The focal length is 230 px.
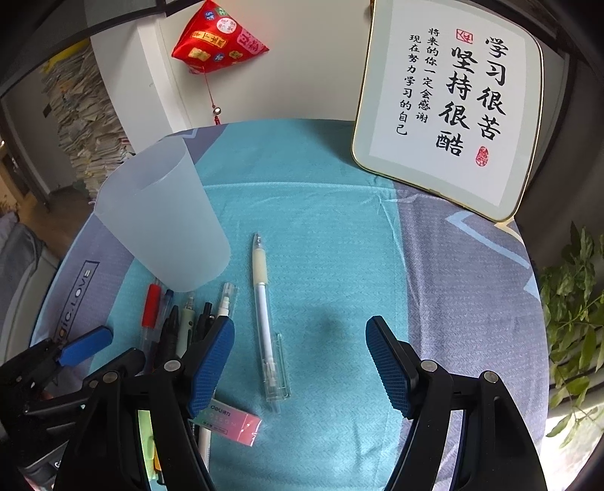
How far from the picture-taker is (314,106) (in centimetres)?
48.1

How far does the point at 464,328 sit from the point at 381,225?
0.355 feet

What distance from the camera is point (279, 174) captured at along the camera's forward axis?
240 mm

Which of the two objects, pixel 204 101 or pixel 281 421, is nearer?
pixel 281 421

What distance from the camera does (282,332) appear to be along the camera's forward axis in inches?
5.79

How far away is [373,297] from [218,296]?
11.3 cm

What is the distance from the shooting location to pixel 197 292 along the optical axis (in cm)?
16.9

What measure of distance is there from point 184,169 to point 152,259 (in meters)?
0.066

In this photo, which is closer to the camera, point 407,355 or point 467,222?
point 407,355

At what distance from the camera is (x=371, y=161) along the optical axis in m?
0.222

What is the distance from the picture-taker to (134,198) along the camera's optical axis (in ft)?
0.305

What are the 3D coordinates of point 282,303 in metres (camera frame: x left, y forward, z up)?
(0.012, 0.159, -0.032)

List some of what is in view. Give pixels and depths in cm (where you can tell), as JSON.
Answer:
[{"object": "red ornament", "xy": [215, 42]}, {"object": "leafy plant", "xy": [574, 310]}, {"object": "clear white pen", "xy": [264, 314]}, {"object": "framed calligraphy board", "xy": [453, 106], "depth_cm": 15.1}, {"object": "pink eraser", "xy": [230, 421], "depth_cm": 10.4}]

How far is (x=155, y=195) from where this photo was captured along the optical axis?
0.330ft

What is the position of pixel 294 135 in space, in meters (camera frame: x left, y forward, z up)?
(0.008, 0.295, 0.172)

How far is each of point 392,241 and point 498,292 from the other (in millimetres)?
108

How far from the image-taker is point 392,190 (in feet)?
0.689

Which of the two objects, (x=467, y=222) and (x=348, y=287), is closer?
(x=348, y=287)
